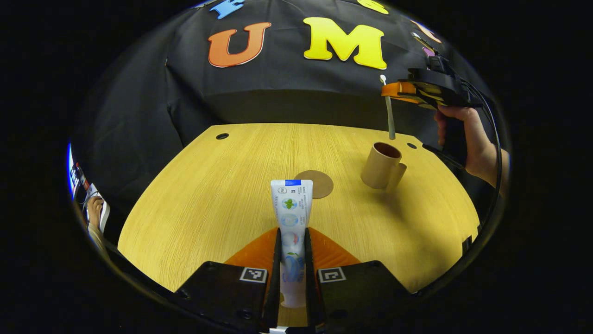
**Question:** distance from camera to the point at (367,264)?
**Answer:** 6.8 cm

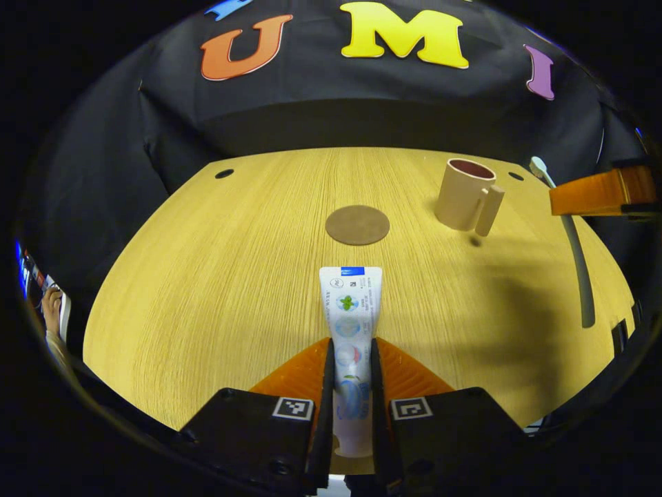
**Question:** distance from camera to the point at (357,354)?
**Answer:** 12.5 cm

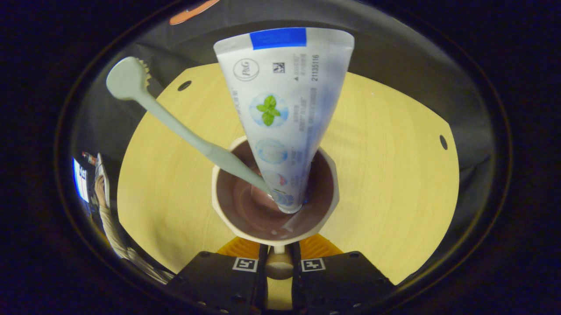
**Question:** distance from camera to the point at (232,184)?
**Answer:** 9.7 cm

